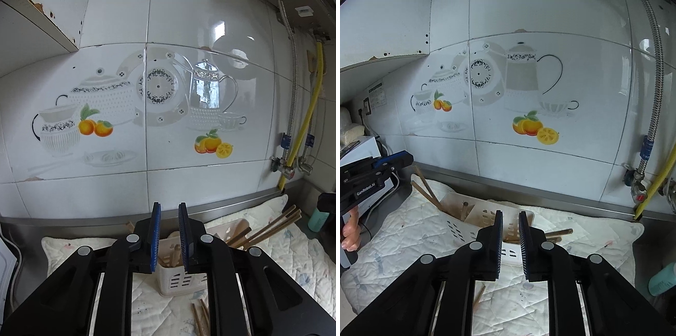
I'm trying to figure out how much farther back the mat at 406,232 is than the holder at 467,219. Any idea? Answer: Roughly 91 millimetres farther from the camera.
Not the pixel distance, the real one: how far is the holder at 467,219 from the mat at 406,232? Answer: Around 271 millimetres.
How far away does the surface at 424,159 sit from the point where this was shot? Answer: Its depth is about 510 millimetres.
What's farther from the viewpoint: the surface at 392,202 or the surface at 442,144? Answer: It's the surface at 392,202.
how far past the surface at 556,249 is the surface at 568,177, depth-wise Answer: Depth difference is 280 millimetres.
